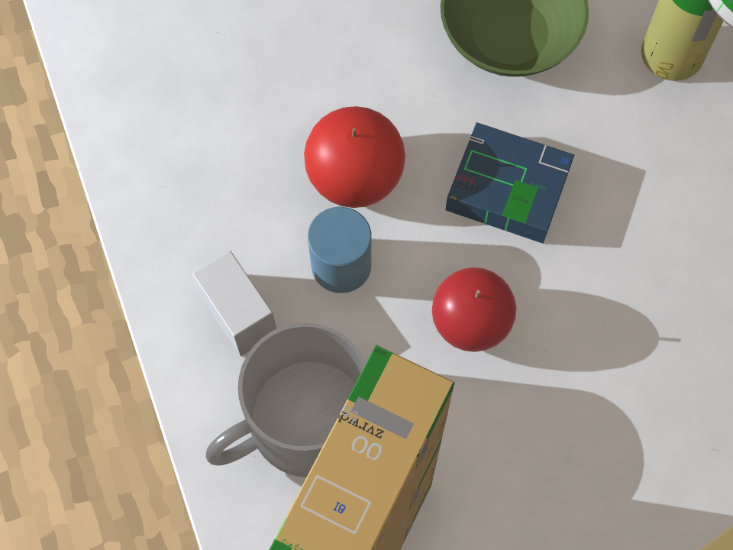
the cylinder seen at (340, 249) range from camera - 0.930 m
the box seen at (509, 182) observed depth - 0.986 m
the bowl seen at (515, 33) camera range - 1.061 m
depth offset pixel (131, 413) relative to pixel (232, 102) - 0.628 m
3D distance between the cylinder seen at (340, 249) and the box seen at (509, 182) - 0.153 m
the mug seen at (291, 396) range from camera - 0.949 m
